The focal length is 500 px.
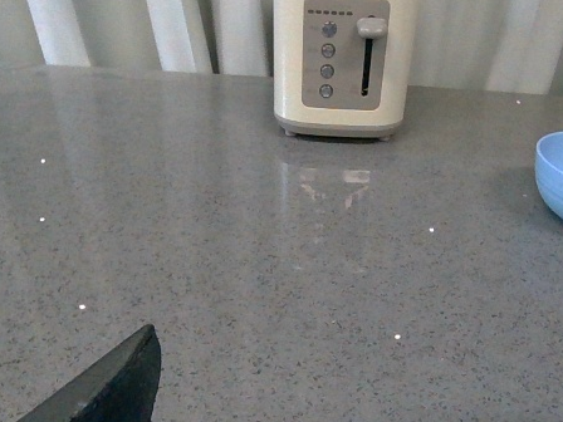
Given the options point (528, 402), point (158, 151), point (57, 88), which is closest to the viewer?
point (528, 402)

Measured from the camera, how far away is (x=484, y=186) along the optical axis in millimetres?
483

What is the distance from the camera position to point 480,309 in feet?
1.05

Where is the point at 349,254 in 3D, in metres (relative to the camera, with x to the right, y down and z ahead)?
(0.053, 0.034, 0.383)

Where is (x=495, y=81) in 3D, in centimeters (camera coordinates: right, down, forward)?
(33.7, -20.4, 77.5)

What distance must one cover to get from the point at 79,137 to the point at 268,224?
0.30 metres

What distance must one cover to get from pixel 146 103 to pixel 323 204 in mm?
370

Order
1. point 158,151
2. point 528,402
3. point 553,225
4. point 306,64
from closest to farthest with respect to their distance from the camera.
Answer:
point 528,402
point 553,225
point 306,64
point 158,151

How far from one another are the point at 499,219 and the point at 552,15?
434mm

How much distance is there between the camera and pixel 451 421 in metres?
0.24

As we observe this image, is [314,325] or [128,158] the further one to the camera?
[128,158]

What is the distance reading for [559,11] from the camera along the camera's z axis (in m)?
0.69

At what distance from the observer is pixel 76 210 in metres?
0.45

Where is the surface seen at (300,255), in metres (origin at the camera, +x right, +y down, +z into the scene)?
(0.015, 0.034, 0.381)

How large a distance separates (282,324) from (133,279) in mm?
115

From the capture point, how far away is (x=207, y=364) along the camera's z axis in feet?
0.93

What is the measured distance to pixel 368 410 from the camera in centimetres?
25.3

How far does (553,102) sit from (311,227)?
534 mm

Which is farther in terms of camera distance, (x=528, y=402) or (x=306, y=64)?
(x=306, y=64)

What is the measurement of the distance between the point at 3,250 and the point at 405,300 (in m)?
0.30

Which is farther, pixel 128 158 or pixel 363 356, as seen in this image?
pixel 128 158

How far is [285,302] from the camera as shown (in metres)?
0.33

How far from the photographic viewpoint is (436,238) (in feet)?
1.32
